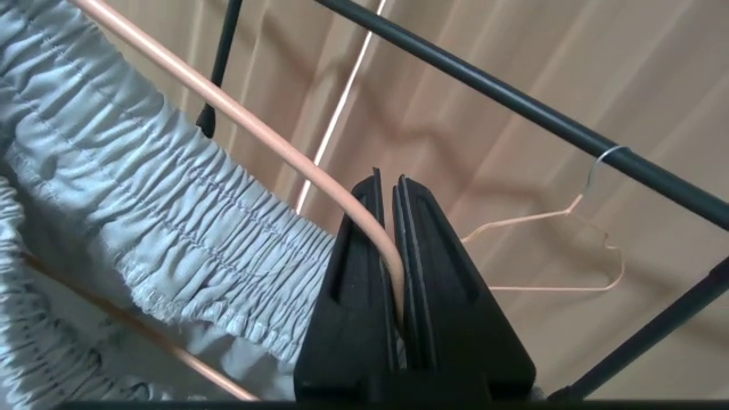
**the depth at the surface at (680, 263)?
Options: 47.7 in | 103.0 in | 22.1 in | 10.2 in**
22.1 in

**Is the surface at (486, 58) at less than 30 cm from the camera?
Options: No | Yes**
No

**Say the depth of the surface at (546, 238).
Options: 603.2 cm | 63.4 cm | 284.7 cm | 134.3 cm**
63.4 cm

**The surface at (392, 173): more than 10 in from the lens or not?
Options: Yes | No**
Yes

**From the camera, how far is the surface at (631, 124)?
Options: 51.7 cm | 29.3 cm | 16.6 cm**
51.7 cm

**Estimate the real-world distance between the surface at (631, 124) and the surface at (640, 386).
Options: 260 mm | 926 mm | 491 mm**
491 mm

